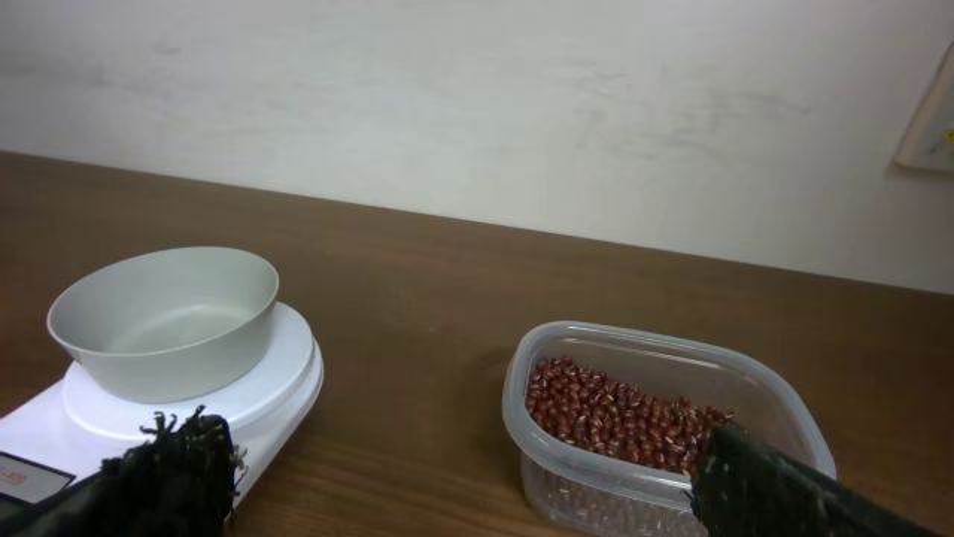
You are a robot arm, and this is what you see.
Question: If this image were projected onto a see-through screen, is the bowl at (157,321) on the left or right for viewers on the projector's side?
Answer: Left.

Question: To hold on to the part of the white scale at (70,430) with a single half-width crop, which side should I cut away, left or right?
Answer: Right.

Question: Which way should the white scale at (70,430) slide to reach the farther side edge of the photo, left or right?
Answer: Right.

